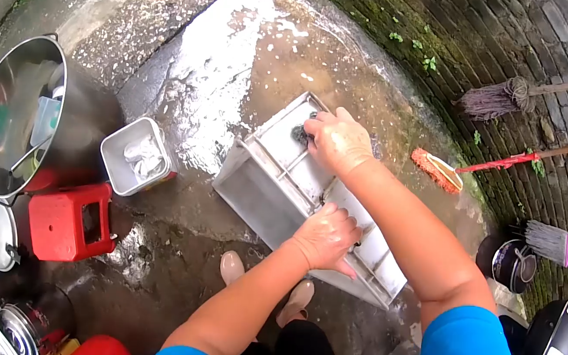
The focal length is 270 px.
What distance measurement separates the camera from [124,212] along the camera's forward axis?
0.97 metres

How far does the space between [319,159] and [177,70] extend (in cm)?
93.9

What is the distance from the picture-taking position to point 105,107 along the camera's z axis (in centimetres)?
83.7

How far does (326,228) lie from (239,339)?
0.22 meters

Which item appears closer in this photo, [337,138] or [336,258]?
[337,138]

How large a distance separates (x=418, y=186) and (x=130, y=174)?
134.6 centimetres

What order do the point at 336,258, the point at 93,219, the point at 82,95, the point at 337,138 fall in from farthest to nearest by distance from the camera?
the point at 93,219 > the point at 82,95 > the point at 336,258 > the point at 337,138

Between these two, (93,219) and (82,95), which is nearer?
(82,95)

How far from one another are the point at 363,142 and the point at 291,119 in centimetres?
13.3

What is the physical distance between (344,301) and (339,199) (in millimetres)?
881

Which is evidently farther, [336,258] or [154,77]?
[154,77]

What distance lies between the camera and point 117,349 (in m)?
0.87

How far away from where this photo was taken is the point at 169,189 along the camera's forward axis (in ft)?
3.35

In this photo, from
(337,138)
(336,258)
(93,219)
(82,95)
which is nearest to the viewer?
(337,138)

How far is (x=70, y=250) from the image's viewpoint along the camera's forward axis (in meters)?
0.68

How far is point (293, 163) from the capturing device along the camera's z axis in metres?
0.45

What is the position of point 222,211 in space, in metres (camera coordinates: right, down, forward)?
(-0.250, 0.135, 1.071)

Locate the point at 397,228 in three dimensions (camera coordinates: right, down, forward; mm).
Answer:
(138, 59, 301)

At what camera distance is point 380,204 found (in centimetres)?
32.5

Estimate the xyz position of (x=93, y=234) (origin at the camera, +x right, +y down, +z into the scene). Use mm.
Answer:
(-940, 239, 1049)

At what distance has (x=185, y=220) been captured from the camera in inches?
40.40

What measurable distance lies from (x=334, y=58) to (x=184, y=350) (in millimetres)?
1254

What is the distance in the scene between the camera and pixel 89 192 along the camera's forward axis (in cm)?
80.4
